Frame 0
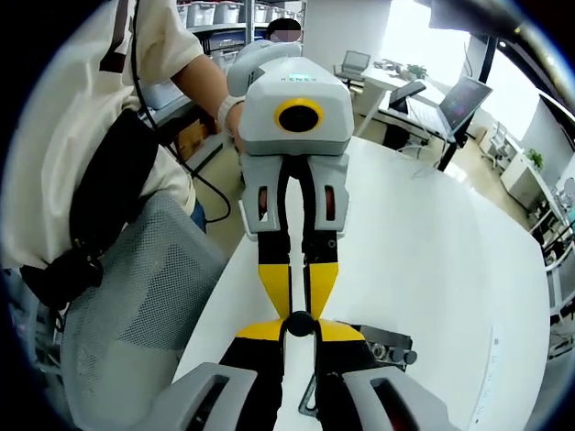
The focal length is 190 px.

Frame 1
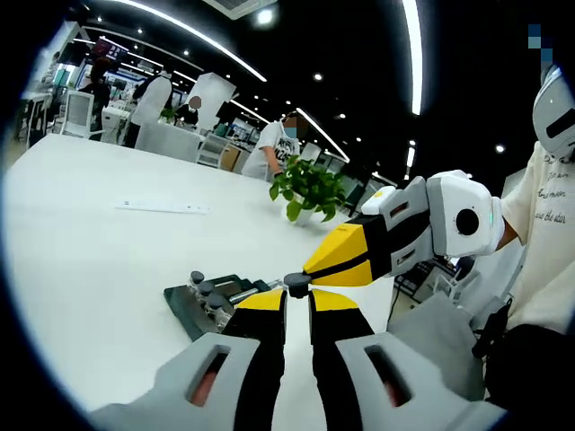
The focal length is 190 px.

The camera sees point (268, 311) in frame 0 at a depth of 25 centimetres.
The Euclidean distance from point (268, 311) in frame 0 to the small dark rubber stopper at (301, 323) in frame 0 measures 16 centimetres.
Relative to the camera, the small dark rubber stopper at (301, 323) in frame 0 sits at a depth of 11 centimetres.
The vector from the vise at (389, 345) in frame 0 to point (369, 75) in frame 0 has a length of 213 centimetres.
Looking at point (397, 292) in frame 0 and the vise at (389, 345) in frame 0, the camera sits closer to the vise at (389, 345) in frame 0.
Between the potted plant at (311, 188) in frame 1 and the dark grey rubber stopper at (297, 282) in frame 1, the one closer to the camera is the dark grey rubber stopper.
